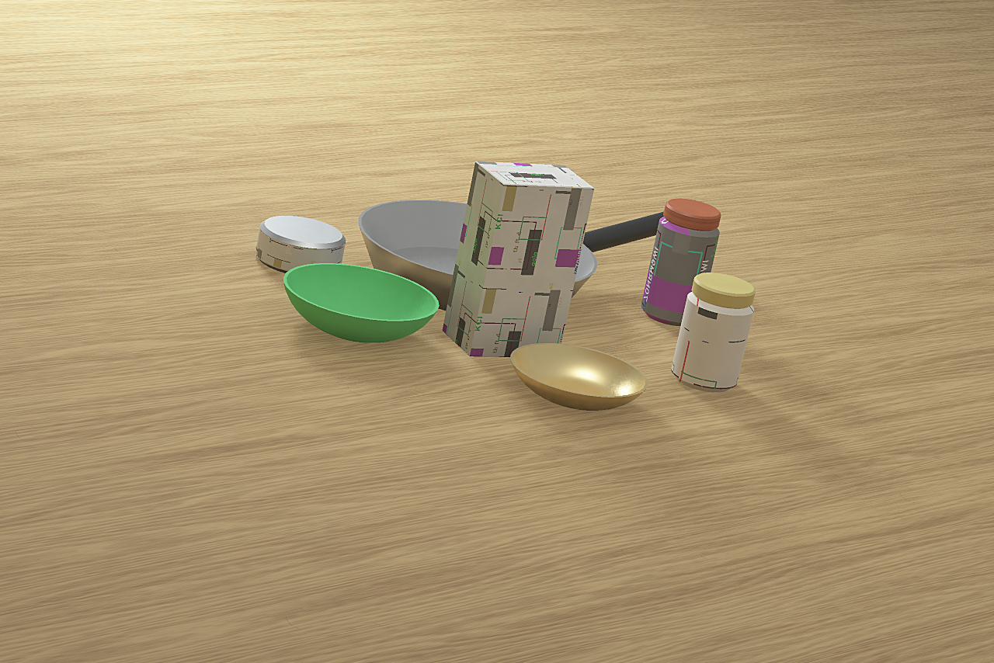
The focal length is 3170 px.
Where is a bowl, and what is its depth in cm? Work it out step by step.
Position in the image: (578, 376)
Opposite edges: (512, 366), (645, 390)
Apparent size = √((645 − 512)² + (390 − 366)²) = 135 px
Physical size ≈ 12.2 cm
Distance from the camera = focal length × physical size / apparent size = 3170 × 12.2 / 135 = 286.5 cm
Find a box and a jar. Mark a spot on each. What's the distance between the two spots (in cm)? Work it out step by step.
Box: pixel (516, 257), depth ≈ 291.7 cm
Jar: pixel (679, 257), depth ≈ 310.5 cm
Difference across the image ≈ 16.1 cm
Depth difference = 310.5 − 291.7 = 18.8 cm
Straight-line distance = √(difference across the image² + depth difference²) = √(16.1² + 18.8²) = 24.8 cm
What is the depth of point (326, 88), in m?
3.711
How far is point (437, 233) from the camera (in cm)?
321.5
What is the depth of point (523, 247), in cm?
291.6
